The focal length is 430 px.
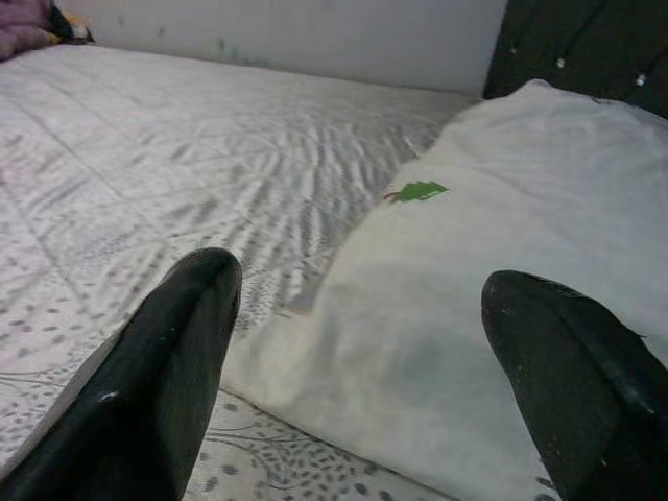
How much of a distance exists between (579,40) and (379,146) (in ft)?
1.544

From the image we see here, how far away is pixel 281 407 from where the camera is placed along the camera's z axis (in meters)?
0.276

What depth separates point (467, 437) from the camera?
25.0 centimetres

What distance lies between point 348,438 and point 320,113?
2.662ft

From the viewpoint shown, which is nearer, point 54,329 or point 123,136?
point 54,329

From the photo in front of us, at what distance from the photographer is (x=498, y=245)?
0.897 ft

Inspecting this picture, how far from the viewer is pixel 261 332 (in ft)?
1.105

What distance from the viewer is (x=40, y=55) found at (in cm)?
107.8

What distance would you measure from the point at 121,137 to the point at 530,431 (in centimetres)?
73.5

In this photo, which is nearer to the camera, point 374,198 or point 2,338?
point 2,338

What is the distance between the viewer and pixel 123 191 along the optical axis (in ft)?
1.706

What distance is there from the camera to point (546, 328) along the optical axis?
0.077 metres

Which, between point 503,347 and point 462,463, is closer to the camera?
point 503,347

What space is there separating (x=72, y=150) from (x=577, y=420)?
0.703m

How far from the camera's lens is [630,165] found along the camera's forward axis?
1.067 ft

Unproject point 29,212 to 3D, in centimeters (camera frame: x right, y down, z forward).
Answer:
(-33.0, -4.0, 45.1)

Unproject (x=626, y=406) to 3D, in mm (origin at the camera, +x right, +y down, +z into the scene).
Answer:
(40, 22, 58)
